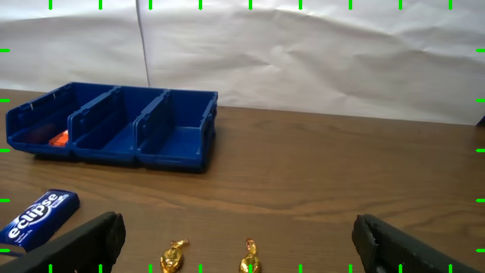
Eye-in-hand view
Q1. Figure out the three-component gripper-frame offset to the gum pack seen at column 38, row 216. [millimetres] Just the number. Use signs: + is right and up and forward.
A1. (-225, -129, 120)

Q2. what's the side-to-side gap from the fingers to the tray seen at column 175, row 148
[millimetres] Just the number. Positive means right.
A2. -122

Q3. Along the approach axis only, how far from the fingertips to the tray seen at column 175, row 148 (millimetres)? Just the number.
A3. 303

